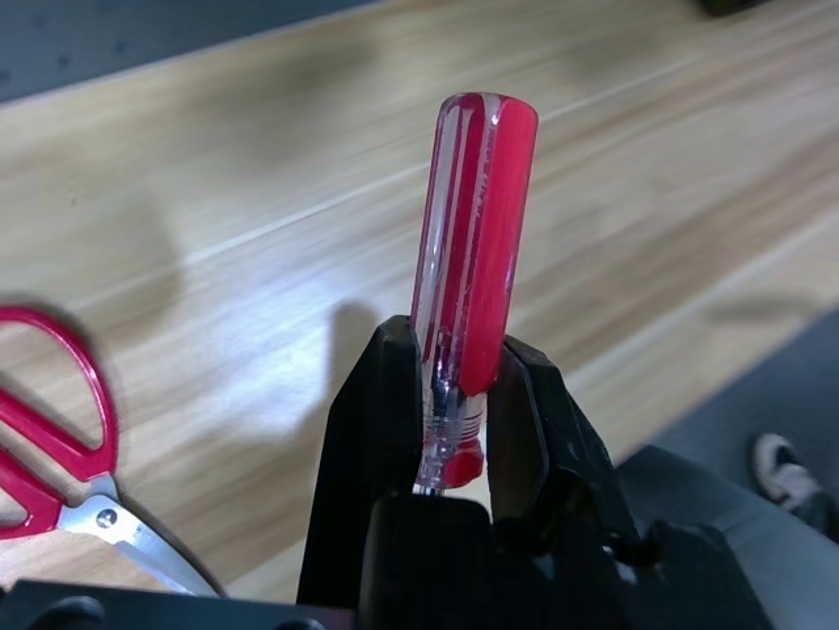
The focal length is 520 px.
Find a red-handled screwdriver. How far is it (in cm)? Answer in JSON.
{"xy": [471, 250], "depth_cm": 10.3}
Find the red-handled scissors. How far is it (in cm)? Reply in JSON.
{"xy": [54, 453], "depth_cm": 21.5}
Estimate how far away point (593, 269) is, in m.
0.286
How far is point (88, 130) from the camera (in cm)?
25.3
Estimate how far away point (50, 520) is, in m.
0.212
